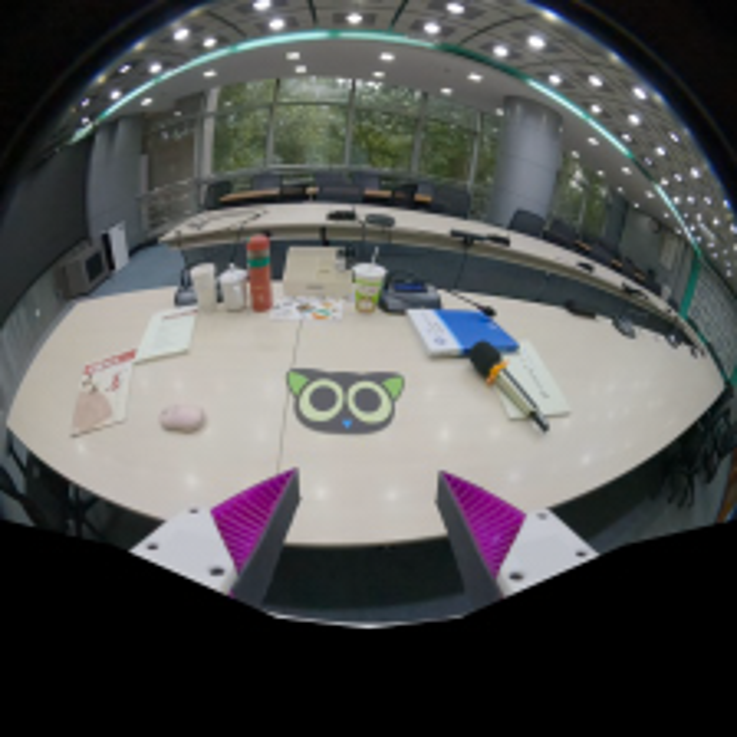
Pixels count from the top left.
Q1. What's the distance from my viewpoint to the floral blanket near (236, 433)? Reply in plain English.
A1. I don't see a floral blanket.

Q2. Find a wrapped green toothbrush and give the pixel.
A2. I can't answer that: there isn't a wrapped green toothbrush in the photo.

Q3. what is distance of the small pale pink mouse to the camera
Reply in plain English.
A3. As far as I can tell, the small pale pink mouse is 45.3 cm from the camera.

Q4. Of the two, the spot at pixel (534, 179) and the cream table near (396, 462), which one is farther back? Reply in plain English.
A4. Of the spot at pixel (534, 179) and the cream table near (396, 462), the one with the larger depth is the spot at pixel (534, 179).

Q5. Let me check the distance from the cup near (370, 287) to the spot at pixel (143, 268). Reply in plain English.
A5. The real-world distance between the cup near (370, 287) and the spot at pixel (143, 268) is approximately 396.8 cm.

